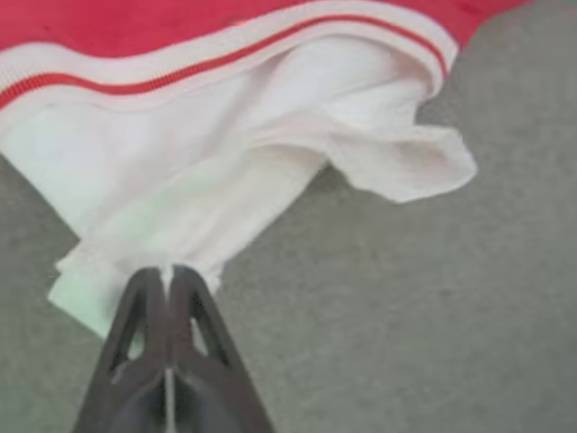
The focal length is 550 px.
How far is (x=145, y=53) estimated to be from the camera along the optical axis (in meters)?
0.148

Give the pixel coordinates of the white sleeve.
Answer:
[197, 169]

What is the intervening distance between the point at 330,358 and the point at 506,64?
0.119 meters

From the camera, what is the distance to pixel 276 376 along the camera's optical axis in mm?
172

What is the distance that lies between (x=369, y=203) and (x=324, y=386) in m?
0.059

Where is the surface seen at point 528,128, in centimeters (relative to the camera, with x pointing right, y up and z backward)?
(8.0, 3.0, -20.7)

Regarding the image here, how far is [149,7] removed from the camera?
0.495ft

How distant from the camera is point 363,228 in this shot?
185 mm

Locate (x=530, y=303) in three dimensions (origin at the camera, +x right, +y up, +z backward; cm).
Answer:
(7.7, -2.8, -19.9)

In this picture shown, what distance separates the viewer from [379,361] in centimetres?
18.2

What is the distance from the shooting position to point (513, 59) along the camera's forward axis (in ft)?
0.685

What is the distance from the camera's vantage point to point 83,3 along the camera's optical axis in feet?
0.471

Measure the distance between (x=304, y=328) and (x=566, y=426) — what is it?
9.4cm

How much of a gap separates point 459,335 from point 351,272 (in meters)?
0.041

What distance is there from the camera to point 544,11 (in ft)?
0.709
